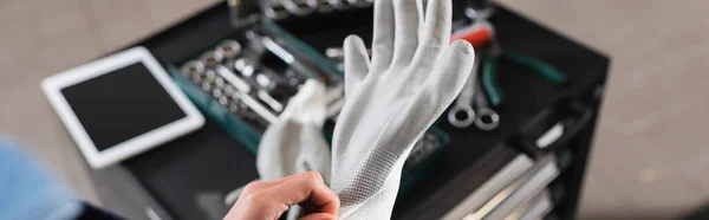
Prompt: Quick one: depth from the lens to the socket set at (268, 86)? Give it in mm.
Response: 1797 millimetres

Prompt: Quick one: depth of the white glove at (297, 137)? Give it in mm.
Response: 1625 millimetres

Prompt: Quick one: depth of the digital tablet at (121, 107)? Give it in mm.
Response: 1818 millimetres

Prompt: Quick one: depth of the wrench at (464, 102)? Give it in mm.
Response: 1802 millimetres

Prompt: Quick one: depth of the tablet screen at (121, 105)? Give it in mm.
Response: 1821 millimetres

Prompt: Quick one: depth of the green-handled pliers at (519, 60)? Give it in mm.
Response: 1878 millimetres

